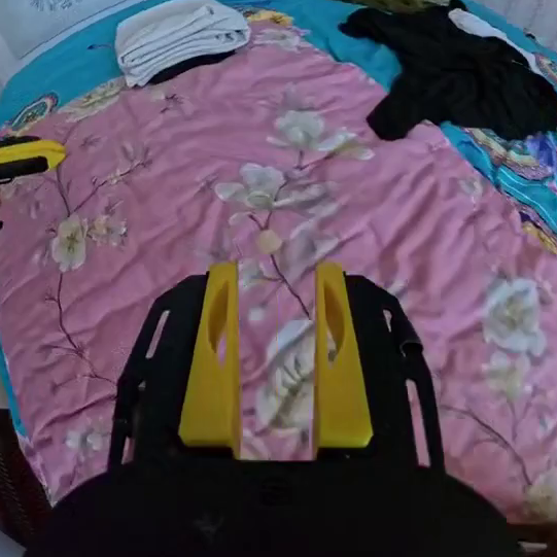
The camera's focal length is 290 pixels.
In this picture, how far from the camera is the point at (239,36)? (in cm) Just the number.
44.9
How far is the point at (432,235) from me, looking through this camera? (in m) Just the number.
0.315
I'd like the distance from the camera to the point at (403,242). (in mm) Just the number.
319
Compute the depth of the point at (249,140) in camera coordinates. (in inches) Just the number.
15.1
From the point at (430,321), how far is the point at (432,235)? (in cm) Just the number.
10.4
